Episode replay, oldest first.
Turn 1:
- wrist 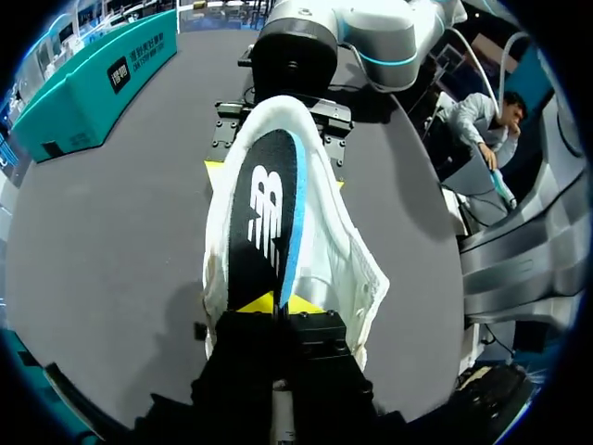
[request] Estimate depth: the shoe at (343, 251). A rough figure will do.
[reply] About 111 mm
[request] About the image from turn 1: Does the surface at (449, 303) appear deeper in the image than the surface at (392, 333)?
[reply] Yep
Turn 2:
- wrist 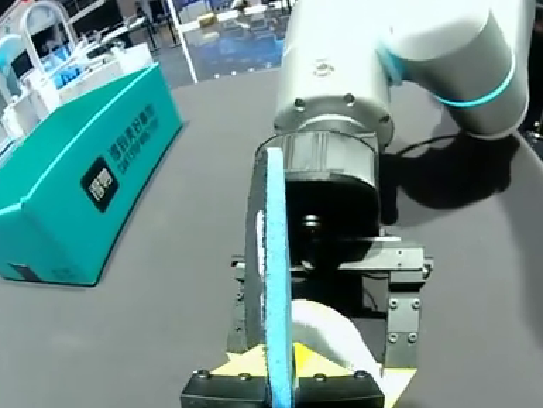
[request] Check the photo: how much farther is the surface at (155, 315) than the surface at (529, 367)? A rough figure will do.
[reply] About 123 mm
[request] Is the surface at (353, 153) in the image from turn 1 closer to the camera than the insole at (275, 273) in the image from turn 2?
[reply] Nope
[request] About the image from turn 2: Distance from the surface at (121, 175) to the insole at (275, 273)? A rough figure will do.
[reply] About 365 mm
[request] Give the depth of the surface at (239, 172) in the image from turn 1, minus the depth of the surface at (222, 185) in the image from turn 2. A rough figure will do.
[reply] -279 mm
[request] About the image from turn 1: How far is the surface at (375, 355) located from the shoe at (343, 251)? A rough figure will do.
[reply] About 159 mm
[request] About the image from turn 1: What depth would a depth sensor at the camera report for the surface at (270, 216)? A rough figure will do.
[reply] About 104 mm
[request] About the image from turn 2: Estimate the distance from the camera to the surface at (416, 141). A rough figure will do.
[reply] About 381 mm
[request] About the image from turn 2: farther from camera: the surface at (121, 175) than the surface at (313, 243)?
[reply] Yep
